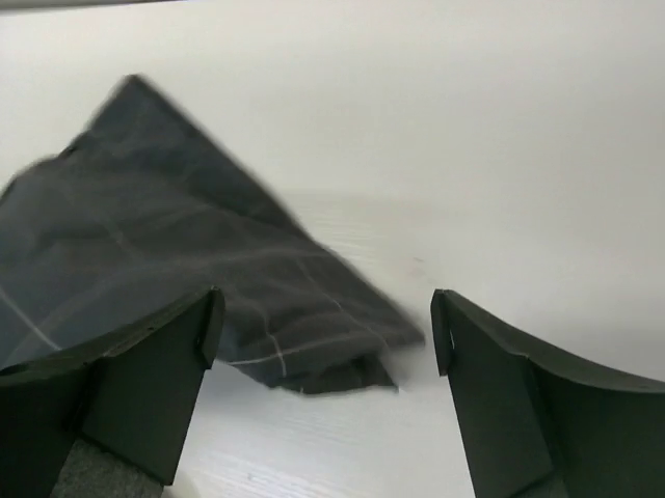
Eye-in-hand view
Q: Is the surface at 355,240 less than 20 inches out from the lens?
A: yes
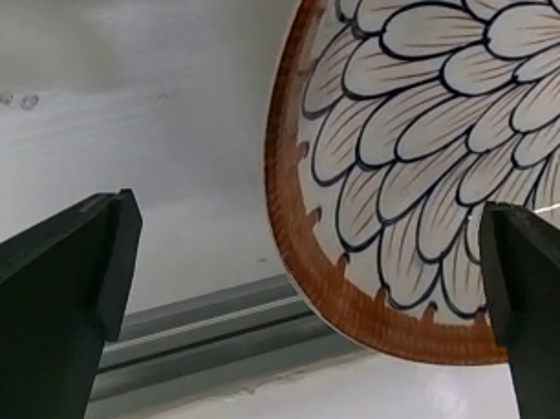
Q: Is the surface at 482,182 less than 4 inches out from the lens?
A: no
